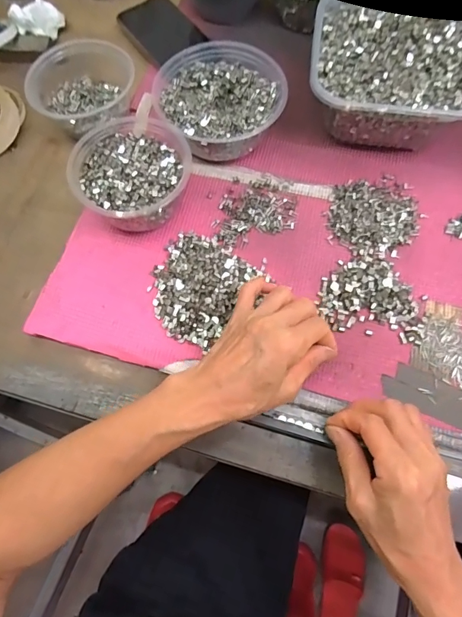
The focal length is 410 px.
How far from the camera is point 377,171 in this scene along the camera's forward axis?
0.454m

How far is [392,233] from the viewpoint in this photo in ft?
1.368

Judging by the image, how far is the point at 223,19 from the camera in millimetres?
547

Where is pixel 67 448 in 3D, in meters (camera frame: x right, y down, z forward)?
(-0.121, 0.104, 0.303)

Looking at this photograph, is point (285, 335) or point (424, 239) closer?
point (285, 335)

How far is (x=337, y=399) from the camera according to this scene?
36.7 cm

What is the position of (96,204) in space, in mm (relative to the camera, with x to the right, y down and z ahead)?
(-127, -98, 387)

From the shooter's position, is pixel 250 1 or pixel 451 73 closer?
pixel 451 73

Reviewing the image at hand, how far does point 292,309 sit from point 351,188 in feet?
0.623

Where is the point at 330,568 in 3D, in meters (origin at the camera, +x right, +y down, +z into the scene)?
(0.220, 0.577, 0.902)

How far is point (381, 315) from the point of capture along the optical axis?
39.0cm

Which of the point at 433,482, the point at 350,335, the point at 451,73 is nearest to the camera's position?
the point at 433,482

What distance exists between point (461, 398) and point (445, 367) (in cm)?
3.0

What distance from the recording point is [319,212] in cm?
43.3

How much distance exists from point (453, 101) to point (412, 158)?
66mm

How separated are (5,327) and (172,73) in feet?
1.046

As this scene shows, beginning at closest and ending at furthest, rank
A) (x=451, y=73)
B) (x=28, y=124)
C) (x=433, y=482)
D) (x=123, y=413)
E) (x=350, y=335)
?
(x=433, y=482) → (x=123, y=413) → (x=350, y=335) → (x=451, y=73) → (x=28, y=124)

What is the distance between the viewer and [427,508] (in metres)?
0.263

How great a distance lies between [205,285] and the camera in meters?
0.394

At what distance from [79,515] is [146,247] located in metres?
0.251

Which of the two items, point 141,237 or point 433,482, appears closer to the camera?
point 433,482

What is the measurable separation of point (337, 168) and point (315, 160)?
2.7 cm

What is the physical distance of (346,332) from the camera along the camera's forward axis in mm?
387
